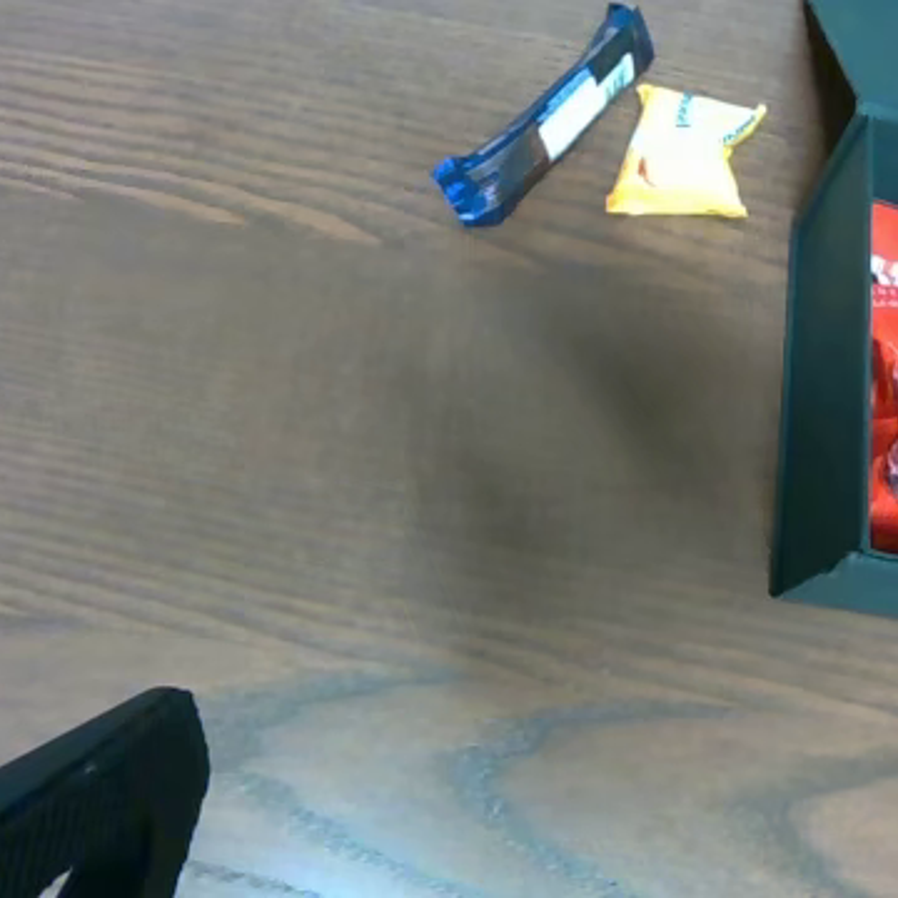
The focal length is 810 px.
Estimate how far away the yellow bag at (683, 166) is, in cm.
37.4
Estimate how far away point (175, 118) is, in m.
0.381
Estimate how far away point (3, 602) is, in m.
0.301
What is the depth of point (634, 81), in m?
0.406
